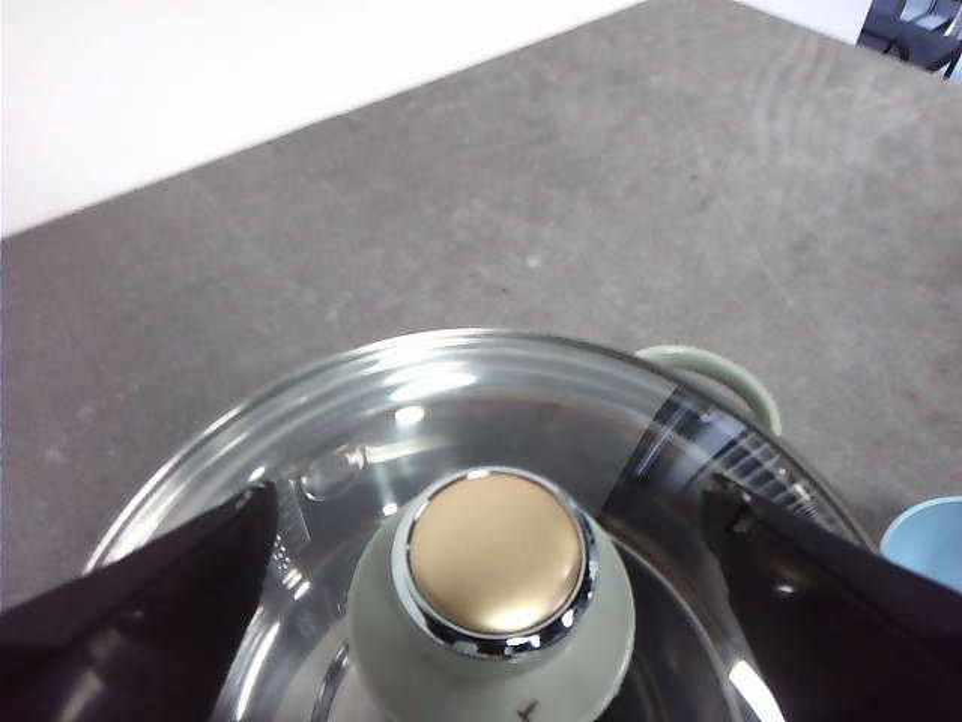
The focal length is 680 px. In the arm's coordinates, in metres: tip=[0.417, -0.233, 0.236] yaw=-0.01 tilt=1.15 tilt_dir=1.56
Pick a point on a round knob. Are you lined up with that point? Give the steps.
Round knob: at (493, 561)
Spot straight below the gripper: (492, 572)
Gap right in the picture ≈ 0.000 m
Gap up in the picture ≈ 0.003 m
Picture right, in the arm's axes = (cos(yaw), sin(yaw)) = (cos(-0.01), sin(-0.01)) = (1.000, -0.010)
Picture up, in the arm's axes = (-sin(yaw), cos(yaw)) = (0.010, 1.000)
Move = gap right * picture right + gap up * picture up = 0.000 * (1.000, -0.010) + 0.003 * (0.010, 1.000) = (0.000, 0.003) m
New position = tip + move = (0.417, -0.233) + (0.000, 0.003) = (0.417, -0.230) m
Length of the move = sqrt(0.000^2 + 0.003^2) = 0.003 m
Lined up (within 0.02 m)? 0.003 < 0.02, so yes
